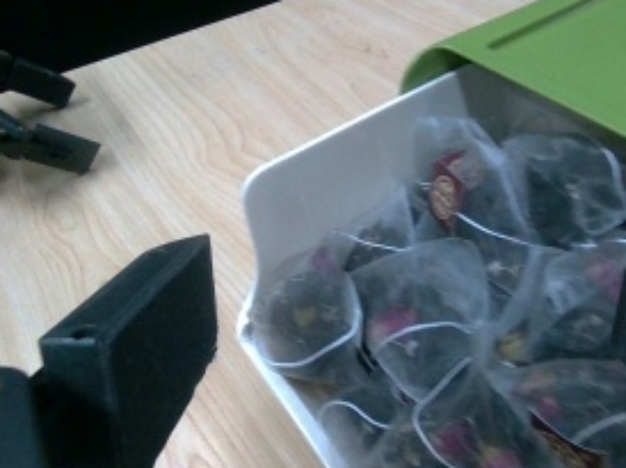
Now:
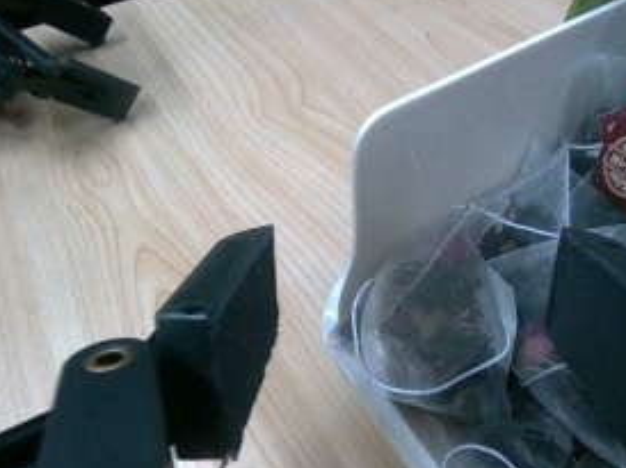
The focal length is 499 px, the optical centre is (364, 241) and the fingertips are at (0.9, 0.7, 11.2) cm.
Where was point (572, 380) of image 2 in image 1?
[397, 348]
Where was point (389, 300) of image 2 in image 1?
[278, 302]
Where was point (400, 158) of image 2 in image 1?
[289, 199]
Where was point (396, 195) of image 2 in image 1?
[286, 226]
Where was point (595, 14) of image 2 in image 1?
[419, 90]
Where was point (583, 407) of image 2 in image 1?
[404, 366]
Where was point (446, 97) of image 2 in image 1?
[325, 149]
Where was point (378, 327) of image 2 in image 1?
[268, 321]
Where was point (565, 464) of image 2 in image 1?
[397, 408]
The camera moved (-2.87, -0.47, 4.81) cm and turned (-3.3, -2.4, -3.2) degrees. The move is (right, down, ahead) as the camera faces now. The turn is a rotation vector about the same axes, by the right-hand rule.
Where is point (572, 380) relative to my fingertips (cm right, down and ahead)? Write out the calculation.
Match in image 1: (397, 348)
Lens distortion: small
With the camera's turn undone = (397, 348) rotated by (3.3, 2.4, 3.2) degrees = (412, 321)
Shift in x = 412 - 572 = -160 px
Pixels from centre = 412 - 364 = 48 px
Depth = (focal length × move right - pixels from centre × move ahead) / shift = (499 × (-2.87) - 48 × 4.81) / (-160) = (-1432.13 - 230.88) / (-160) = -1663.01 / (-160) = 10.4 cm
Right of the camera = (x - centre x) × depth / focal length = (572 - 364) × 10.4 / 499 = 4.3 cm
Down from the camera = (y - centre y) × depth / focal length = (380 - 241) × 10.4 / 499 = 2.9 cm
From the fingertips = (right, down, depth) - fingertips = (4.3, 2.9, 10.4) - (0.9, 0.7, 11.2) = (3.4, 2.2, -0.8) cm
Between the fingers? no
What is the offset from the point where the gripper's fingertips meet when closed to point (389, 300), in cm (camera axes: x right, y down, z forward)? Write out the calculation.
Match in image 1: (278, 302)
Lens distortion: small
With the camera's turn undone = (278, 302) rotated by (3.3, 2.4, 3.2) degrees = (297, 268)
Shift in x = 297 - 389 = -92 px
Pixels from centre = 297 - 364 = -67 px
Depth = (focal length × move right - pixels from centre × move ahead) / shift = (499 × (-2.87) - (-67) × 4.81) / (-92) = (-1432.13 - (-322.27)) / (-92) = -1109.86 / (-92) = 12.1 cm
Right of the camera = (x - centre x) × depth / focal length = (389 - 364) × 12.1 / 499 = 0.6 cm
Down from the camera = (y - centre y) × depth / focal length = (300 - 241) × 12.1 / 499 = 1.4 cm
From the fingertips = (right, down, depth) - fingertips = (0.6, 1.4, 12.1) - (0.9, 0.7, 11.2) = (-0.3, 0.7, 0.9) cm
Between the fingers? maybe
